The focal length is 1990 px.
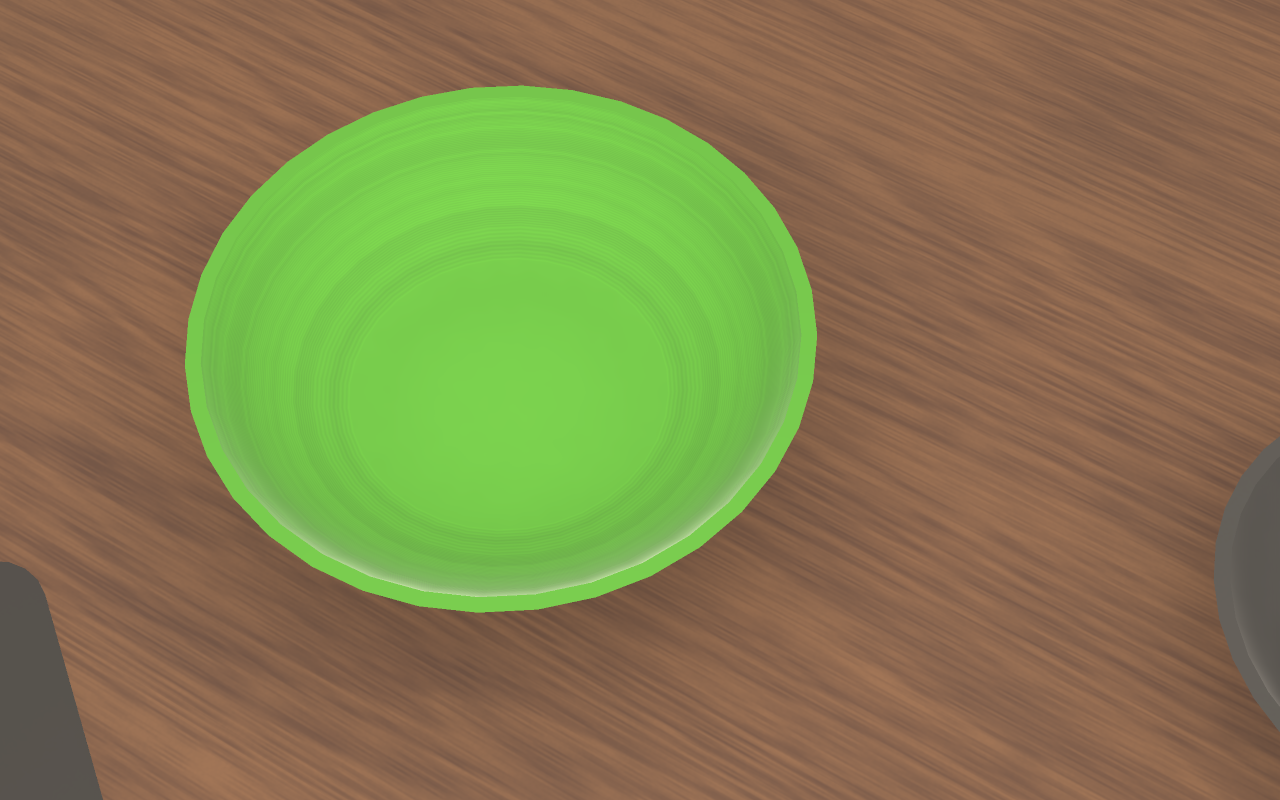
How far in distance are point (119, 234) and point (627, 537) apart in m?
0.135

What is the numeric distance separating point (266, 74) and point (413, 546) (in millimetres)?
131

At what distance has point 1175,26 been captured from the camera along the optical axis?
0.455 meters

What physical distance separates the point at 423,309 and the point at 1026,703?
0.473 feet

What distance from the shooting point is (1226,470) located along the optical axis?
1.290 feet

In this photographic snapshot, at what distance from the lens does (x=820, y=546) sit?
0.385 metres

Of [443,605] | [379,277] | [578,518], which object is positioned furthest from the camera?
[379,277]

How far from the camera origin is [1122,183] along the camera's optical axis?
43.1cm

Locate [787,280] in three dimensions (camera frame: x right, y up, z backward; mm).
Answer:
(29, 23, -387)

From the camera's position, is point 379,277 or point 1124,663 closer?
point 1124,663

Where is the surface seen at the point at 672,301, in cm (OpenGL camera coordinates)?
(0.7, 2.0, -40.7)

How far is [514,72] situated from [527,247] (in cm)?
5.3

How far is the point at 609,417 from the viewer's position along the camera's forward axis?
396 mm

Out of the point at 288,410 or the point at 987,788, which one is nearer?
the point at 987,788

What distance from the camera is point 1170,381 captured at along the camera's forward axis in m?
0.404

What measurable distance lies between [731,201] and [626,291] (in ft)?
0.097

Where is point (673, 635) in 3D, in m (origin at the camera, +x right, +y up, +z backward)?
(0.006, -0.044, -0.375)

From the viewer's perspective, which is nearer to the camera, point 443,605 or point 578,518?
point 443,605

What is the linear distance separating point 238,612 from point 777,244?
0.413 feet

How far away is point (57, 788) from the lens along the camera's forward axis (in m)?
0.359

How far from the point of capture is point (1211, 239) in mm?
423

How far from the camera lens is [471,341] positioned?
15.96 inches

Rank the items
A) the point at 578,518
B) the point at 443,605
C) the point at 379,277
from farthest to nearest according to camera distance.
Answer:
1. the point at 379,277
2. the point at 578,518
3. the point at 443,605
